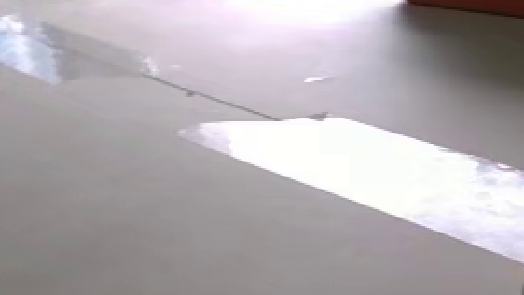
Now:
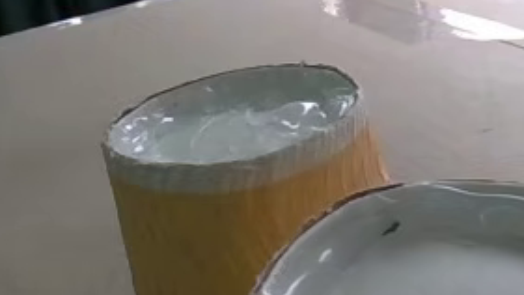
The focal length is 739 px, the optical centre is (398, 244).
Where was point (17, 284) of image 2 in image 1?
out of view
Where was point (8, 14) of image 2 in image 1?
out of view
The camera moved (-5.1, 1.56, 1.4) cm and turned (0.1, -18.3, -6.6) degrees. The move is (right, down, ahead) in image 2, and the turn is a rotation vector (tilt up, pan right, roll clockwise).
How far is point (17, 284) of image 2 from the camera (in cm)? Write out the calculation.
Same point in image 1: out of view, so can't triangulate
Depth by eye ≈ 26.0 cm
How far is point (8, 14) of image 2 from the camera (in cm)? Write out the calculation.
Same point in image 1: out of view, so can't triangulate
Depth by eye ≈ 85.4 cm
